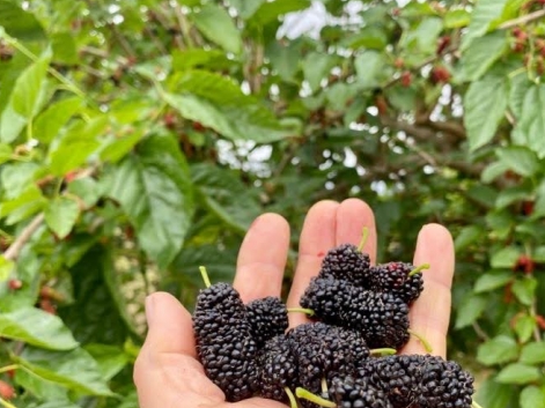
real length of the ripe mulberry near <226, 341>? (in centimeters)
I'd put the ripe mulberry near <226, 341> at 3.1 centimeters.

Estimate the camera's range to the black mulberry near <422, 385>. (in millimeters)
Around 257 millimeters.

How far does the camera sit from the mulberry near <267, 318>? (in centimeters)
The mulberry near <267, 318> sits about 28.6 centimeters away.

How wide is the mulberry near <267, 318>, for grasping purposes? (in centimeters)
1.4 centimeters or so.

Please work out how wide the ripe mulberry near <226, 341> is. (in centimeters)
Somewhere near 1.5 centimeters.

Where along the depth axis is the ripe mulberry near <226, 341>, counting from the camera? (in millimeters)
It's about 267 millimeters away.

